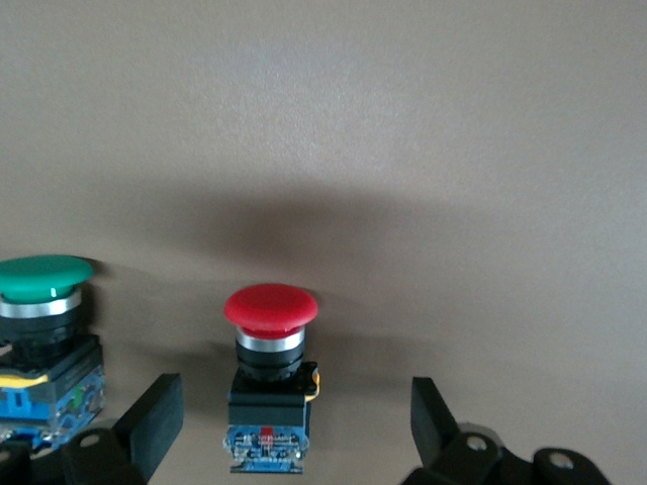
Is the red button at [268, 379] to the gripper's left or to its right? Left for the red button at [268, 379].
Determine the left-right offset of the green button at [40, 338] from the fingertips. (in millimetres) For the green button at [40, 338]: 104 millimetres to the left.
